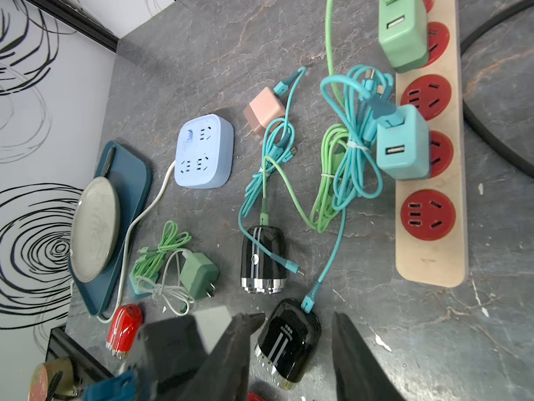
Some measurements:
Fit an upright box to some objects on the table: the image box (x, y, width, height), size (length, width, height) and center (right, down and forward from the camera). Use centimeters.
- pink usb charger: [244, 71, 55, 66], [8.2, 4.2, 2.6], [1.4, -11.5, 29.3] cm

